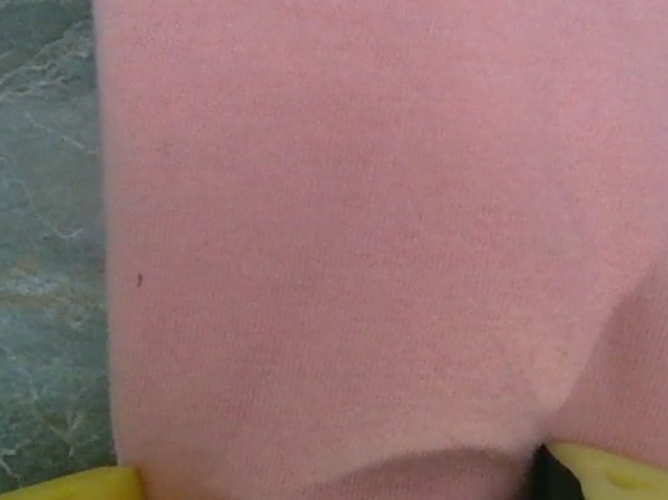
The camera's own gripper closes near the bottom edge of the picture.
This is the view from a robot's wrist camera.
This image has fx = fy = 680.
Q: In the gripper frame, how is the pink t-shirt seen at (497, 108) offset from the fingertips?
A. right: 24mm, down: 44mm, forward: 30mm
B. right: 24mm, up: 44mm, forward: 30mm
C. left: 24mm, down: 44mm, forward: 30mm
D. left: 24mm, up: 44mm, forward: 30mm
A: B.
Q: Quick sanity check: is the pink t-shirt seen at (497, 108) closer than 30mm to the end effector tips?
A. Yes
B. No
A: B.
